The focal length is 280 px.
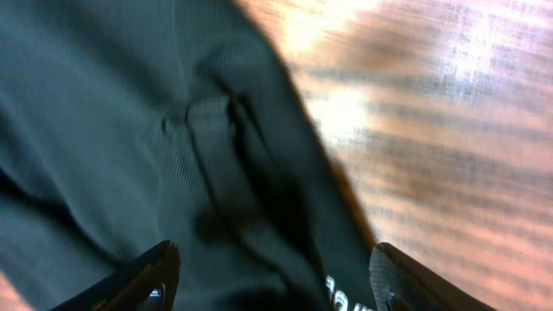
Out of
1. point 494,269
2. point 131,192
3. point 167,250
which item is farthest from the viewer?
point 131,192

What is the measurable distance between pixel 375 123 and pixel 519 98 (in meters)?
0.05

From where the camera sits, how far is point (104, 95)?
0.479ft

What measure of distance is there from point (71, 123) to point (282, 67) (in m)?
0.13

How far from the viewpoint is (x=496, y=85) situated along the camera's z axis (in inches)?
3.82

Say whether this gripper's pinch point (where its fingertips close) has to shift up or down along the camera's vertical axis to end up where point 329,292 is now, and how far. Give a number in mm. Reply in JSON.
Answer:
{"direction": "down", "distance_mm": 28}

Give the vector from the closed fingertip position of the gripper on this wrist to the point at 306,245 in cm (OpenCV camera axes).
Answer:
(1.5, 0.7, 3.2)

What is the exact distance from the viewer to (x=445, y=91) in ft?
0.34

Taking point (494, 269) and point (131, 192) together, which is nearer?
point (494, 269)

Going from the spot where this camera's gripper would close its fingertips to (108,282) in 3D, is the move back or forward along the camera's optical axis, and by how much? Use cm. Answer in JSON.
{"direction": "back", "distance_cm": 3.1}

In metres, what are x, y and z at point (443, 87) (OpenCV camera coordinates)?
(0.063, -0.025, 0.103)

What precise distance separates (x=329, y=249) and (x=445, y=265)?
48 millimetres

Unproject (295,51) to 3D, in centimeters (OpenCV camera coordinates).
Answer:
(0.9, -4.4, 11.9)

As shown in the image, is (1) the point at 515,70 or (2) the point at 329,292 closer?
(1) the point at 515,70

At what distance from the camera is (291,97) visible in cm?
12.0

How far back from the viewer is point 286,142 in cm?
12.3

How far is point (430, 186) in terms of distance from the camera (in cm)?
11.1

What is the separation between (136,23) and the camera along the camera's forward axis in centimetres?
13.4

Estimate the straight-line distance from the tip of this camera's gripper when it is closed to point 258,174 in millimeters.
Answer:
43

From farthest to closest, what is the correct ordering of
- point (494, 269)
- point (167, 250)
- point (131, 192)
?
point (131, 192) → point (494, 269) → point (167, 250)

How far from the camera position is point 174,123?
0.13 meters

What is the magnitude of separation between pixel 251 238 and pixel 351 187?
52mm

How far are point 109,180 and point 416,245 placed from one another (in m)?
0.17

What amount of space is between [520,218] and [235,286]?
12.2cm

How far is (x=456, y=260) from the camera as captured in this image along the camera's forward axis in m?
0.11

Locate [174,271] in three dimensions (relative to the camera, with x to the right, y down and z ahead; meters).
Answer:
(-0.033, 0.039, 0.092)

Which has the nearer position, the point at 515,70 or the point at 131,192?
the point at 515,70
